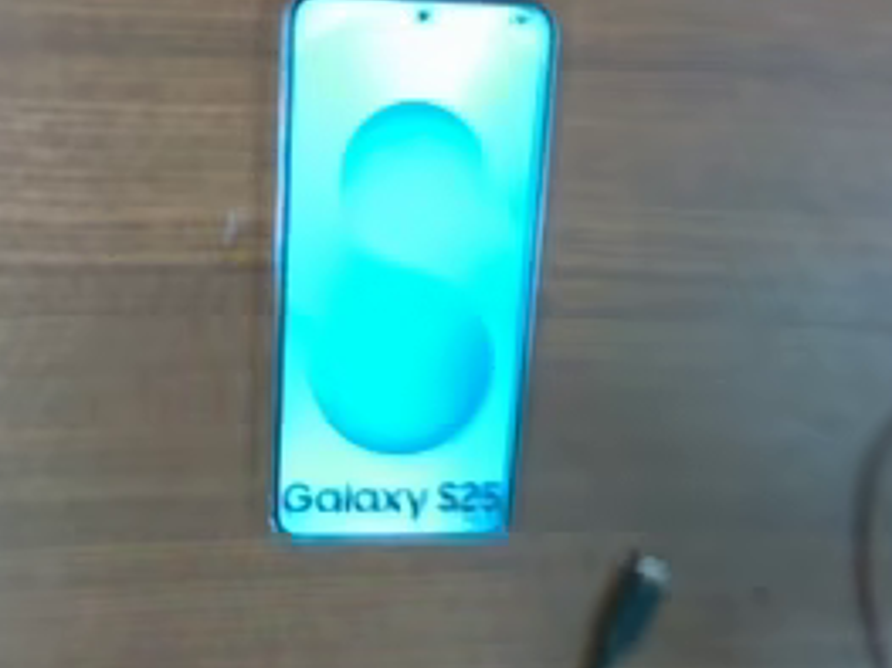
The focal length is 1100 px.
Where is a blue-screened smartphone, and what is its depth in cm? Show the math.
Pixel: (415, 69)
Opposite edges: (281, 263), (535, 274)
Apparent size = √((535 − 281)² + (274 − 263)²) = 254 px
Real size ≈ 7.1 cm
Distance = focal length × real size / apparent size = 1100 × 7.1 / 254 = 30.7 cm
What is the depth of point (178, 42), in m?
0.28
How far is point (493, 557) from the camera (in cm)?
33.5
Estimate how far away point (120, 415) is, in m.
0.31
